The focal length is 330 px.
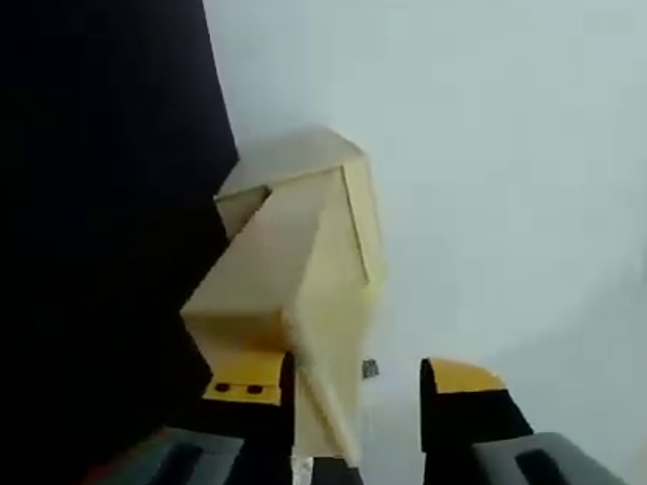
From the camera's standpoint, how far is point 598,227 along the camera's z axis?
668 mm

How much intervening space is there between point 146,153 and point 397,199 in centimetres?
44.1

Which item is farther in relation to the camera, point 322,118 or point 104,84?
point 322,118

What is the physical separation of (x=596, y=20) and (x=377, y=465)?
1177 mm

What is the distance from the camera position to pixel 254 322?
0.12 metres

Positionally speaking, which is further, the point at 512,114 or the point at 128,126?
the point at 512,114

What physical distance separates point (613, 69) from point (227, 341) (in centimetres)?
90.4

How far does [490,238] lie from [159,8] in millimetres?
666

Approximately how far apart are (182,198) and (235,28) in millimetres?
318

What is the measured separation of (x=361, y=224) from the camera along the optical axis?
1.030 feet

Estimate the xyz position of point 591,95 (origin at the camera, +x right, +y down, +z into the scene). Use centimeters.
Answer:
(58.9, -31.5, 49.3)

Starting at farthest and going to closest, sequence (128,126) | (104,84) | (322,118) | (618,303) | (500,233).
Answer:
(618,303)
(500,233)
(322,118)
(128,126)
(104,84)

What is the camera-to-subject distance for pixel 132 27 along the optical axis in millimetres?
146

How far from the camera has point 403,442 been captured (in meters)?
0.70

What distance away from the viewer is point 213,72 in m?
0.39

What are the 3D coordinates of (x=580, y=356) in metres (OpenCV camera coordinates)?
(0.704, 0.351, 0.679)

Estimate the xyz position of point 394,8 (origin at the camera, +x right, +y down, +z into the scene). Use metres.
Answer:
(0.097, -0.348, 0.394)

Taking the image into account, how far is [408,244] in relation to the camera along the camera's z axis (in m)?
0.59

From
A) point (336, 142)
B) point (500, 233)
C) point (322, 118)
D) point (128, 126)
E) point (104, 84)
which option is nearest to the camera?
point (104, 84)

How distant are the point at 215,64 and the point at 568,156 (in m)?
0.71

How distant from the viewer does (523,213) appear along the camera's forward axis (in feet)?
1.98

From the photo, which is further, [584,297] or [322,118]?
[584,297]

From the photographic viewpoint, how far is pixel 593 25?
1.362ft
